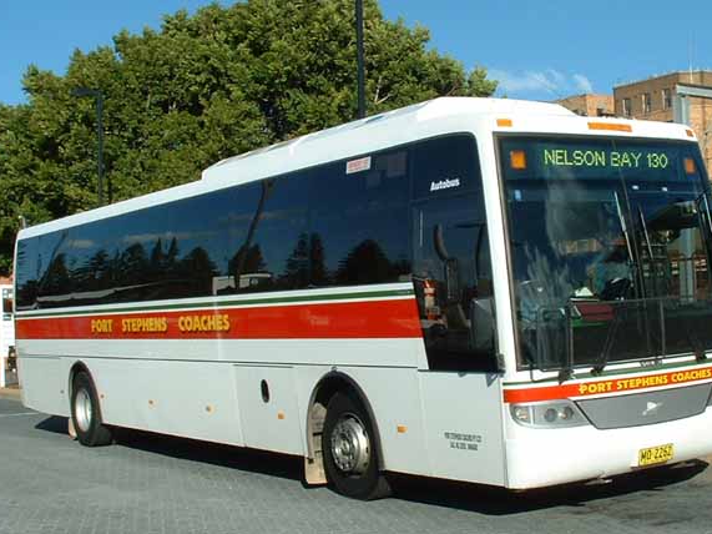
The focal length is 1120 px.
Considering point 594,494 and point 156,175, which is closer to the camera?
point 594,494

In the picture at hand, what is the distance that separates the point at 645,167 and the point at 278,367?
4.48 m

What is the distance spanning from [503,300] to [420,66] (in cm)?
2751

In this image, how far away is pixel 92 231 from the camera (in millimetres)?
16862

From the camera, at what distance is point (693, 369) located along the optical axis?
381 inches

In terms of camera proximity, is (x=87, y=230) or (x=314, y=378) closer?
(x=314, y=378)

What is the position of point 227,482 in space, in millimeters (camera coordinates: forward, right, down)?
(12731, -1464, 2452)

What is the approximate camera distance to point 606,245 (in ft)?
30.5

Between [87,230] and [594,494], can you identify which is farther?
[87,230]

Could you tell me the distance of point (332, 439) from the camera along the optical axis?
439 inches

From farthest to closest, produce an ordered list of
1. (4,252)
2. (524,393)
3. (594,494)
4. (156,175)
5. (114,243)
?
(4,252) > (156,175) > (114,243) > (594,494) > (524,393)

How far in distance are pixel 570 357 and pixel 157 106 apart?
2802 cm

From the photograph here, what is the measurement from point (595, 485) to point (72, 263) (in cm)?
957

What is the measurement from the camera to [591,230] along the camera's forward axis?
929cm

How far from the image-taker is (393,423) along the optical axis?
10.2 metres

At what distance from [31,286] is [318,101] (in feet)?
51.6

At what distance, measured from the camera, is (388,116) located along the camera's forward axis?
35.5 ft

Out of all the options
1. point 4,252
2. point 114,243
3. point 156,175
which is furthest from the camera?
point 4,252

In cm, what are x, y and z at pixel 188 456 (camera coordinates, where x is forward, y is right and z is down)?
(1572, -235, 266)

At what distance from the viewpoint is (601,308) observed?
29.9 ft

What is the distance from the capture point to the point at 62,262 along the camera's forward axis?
17774mm

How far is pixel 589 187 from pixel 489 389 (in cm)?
194

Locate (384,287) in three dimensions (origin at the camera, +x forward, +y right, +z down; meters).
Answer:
(10.31, 0.27, 0.19)
